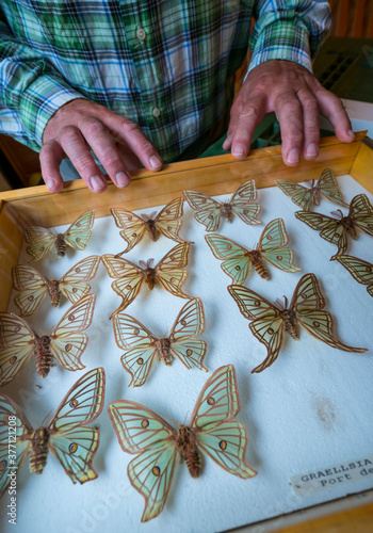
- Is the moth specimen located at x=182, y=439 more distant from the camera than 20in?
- no
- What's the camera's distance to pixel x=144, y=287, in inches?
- Approximately 10.4in.
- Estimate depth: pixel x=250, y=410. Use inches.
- The camera is 8.2in from pixel x=250, y=410.
